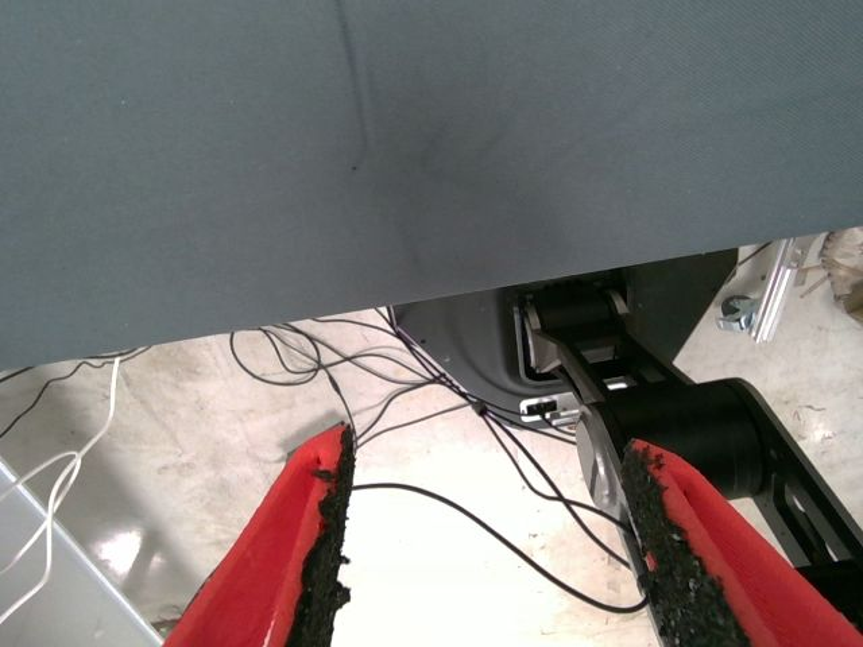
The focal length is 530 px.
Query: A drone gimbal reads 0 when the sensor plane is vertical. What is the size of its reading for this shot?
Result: 59 deg
